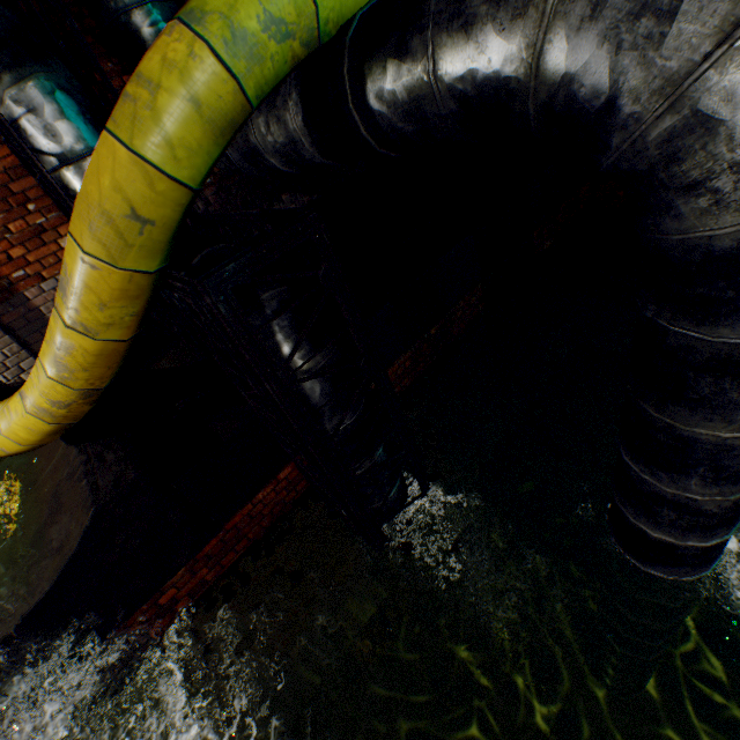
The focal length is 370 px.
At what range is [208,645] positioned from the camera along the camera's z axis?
309 cm

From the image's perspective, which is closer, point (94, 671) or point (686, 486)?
point (686, 486)

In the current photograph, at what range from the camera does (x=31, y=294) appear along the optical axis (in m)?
3.77

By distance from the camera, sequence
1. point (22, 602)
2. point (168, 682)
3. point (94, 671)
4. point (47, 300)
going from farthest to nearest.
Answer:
point (47, 300) > point (168, 682) > point (94, 671) > point (22, 602)

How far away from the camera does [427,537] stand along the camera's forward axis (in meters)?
3.75

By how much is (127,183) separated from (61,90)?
2042mm

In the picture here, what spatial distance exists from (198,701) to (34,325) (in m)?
4.24

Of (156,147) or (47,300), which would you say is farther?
(47,300)

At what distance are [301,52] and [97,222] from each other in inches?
47.0

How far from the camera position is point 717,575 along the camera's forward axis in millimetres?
5504

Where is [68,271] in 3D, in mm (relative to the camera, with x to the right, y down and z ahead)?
(-1479, -485, 1816)

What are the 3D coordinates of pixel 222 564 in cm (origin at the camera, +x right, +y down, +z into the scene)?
(-141, 186, 354)

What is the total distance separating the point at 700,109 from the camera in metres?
1.00

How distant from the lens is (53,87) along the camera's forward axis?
8.65 ft

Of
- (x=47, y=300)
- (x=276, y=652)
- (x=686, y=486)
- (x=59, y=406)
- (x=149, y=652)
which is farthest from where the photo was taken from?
(x=276, y=652)

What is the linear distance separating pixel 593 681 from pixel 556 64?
6932mm

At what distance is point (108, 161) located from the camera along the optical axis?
1545 mm

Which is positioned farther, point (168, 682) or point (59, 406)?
point (168, 682)

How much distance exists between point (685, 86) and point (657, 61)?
0.33 feet

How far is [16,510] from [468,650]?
587 centimetres

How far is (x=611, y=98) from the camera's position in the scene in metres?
1.11

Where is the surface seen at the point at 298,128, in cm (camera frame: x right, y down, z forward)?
(-41, -138, 212)

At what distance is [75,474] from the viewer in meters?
3.05
